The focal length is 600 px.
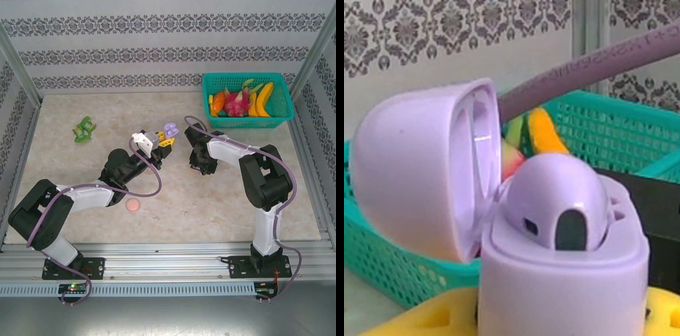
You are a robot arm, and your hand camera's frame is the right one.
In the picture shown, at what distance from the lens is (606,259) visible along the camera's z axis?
0.217 feet

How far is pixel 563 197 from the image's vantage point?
67 millimetres

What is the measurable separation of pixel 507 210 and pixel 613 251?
1.4cm

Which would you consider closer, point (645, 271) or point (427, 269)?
point (645, 271)

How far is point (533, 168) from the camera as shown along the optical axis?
0.071m

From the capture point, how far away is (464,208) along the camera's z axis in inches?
2.99

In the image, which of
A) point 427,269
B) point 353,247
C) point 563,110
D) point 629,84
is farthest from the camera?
point 629,84

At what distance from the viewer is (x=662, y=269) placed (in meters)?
0.173

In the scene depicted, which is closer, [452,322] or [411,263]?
[452,322]

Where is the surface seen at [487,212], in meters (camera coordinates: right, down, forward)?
(-0.003, 0.006, 0.082)

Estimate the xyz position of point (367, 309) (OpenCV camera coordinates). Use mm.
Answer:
(-120, 117, 523)

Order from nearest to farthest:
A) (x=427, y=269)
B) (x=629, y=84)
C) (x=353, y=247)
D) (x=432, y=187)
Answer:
1. (x=432, y=187)
2. (x=427, y=269)
3. (x=353, y=247)
4. (x=629, y=84)

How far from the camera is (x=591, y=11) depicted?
2.524ft

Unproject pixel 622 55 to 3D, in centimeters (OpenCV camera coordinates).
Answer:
(2.5, -2.6, 13.4)

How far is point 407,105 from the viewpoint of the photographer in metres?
0.074

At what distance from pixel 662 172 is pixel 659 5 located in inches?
11.51

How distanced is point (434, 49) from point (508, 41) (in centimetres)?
11.1

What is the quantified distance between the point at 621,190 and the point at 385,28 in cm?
53.7

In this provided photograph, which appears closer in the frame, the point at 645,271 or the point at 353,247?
the point at 645,271

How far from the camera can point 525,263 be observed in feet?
0.216

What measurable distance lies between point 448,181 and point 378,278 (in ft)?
1.566

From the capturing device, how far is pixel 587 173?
0.233ft

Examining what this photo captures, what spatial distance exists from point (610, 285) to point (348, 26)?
53.6 centimetres
